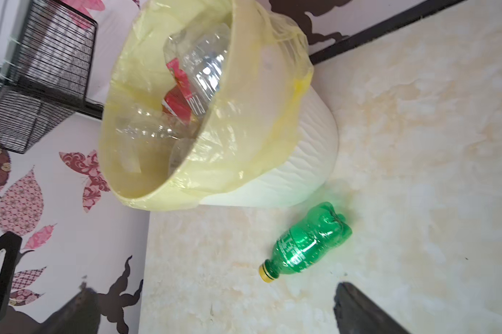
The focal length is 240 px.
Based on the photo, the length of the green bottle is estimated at 16.3 cm.
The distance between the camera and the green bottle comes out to 35.4 cm.
